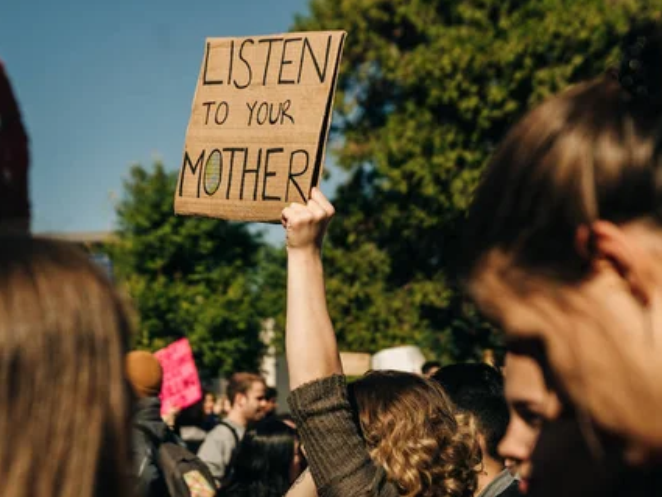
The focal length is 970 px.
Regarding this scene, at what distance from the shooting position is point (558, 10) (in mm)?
20558

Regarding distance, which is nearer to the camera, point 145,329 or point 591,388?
point 591,388

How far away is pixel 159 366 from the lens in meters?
6.25

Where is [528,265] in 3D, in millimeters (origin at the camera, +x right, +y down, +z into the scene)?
(227, 20, 1125)

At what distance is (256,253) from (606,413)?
30905 millimetres

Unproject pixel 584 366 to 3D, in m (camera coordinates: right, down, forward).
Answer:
(0.27, 0.13, 1.05)

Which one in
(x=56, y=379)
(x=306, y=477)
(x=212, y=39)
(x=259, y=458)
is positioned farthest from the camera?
(x=259, y=458)

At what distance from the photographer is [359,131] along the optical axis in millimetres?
22711

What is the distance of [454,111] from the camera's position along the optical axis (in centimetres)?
2085

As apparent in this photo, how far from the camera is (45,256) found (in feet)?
4.30

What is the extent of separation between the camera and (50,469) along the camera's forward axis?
3.99ft

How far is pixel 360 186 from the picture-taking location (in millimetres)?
22728

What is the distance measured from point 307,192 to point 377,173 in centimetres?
1989

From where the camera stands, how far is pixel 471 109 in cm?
2039

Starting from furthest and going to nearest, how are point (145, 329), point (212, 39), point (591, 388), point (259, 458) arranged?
point (145, 329) > point (259, 458) > point (212, 39) > point (591, 388)

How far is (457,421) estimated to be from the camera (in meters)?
2.91

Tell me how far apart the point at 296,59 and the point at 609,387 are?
2127mm

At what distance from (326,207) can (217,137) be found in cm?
70

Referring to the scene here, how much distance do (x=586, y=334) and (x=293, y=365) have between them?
4.15 ft

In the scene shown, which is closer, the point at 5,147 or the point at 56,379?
the point at 56,379

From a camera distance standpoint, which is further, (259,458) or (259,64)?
(259,458)

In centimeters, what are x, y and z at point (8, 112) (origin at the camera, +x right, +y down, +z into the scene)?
(-760, -320, 2257)

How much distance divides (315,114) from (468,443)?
1.07 m
